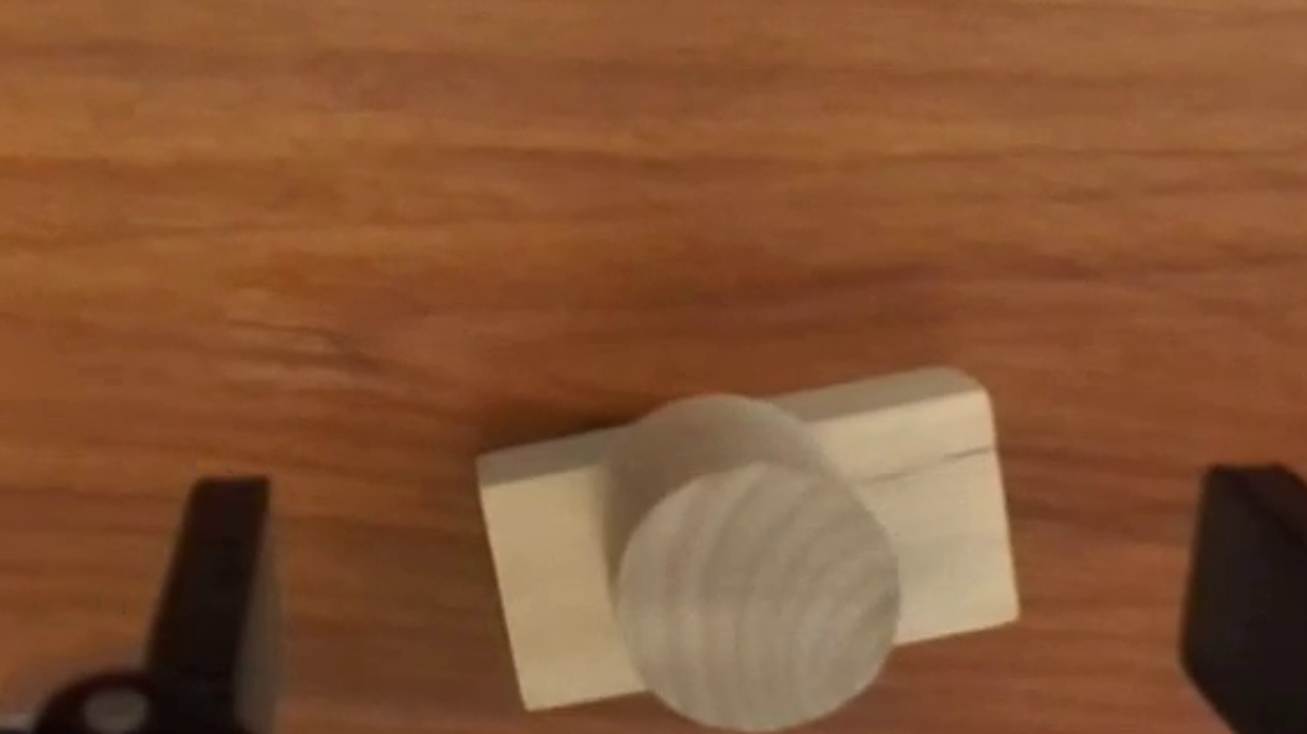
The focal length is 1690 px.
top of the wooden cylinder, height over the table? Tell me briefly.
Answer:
It reaches 5.3 centimetres.
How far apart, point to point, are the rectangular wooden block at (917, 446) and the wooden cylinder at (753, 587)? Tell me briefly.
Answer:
The distance is about 4.1 centimetres.
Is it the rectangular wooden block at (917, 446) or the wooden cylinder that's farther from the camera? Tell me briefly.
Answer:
The rectangular wooden block is further.
